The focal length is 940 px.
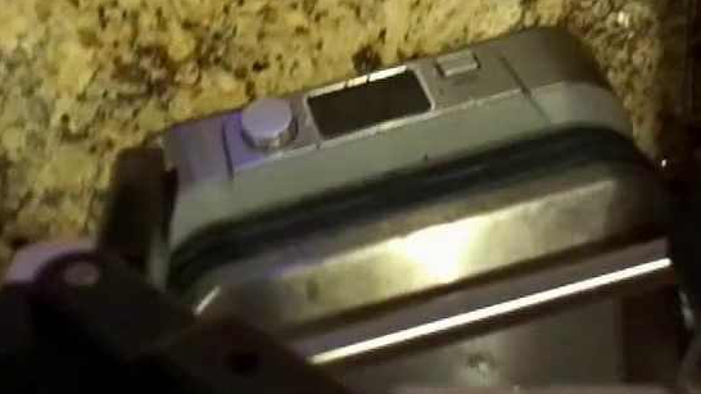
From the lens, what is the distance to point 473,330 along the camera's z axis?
1.448ft

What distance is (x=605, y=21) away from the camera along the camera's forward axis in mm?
606

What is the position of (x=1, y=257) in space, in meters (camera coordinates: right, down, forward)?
(-0.224, 0.039, 0.591)

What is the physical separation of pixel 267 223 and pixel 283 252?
0.019m

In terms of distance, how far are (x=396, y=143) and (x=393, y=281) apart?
8.0 cm

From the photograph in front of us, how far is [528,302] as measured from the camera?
1.456 feet

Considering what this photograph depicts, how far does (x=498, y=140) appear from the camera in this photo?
1.744 ft

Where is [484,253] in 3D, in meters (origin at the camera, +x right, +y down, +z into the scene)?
(0.068, 0.028, 0.503)

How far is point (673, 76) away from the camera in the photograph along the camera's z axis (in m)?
0.647

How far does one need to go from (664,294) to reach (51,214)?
363 mm

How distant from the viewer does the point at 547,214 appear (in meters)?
0.509

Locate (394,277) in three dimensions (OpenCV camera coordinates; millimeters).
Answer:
(22, 41, 499)

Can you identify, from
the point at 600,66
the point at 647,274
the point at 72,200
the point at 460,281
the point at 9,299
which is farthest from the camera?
the point at 600,66

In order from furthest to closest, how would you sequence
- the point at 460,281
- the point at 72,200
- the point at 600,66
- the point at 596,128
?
1. the point at 600,66
2. the point at 72,200
3. the point at 596,128
4. the point at 460,281

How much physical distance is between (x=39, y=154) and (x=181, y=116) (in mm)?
89

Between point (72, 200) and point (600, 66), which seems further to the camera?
point (600, 66)

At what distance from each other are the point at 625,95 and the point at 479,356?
0.226 m

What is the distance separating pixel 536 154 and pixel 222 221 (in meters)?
0.175

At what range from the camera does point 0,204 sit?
0.566 m

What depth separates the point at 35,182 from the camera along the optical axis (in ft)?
1.850

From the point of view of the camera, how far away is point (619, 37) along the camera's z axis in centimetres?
61.6

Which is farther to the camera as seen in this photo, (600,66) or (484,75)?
(600,66)

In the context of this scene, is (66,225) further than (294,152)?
Yes
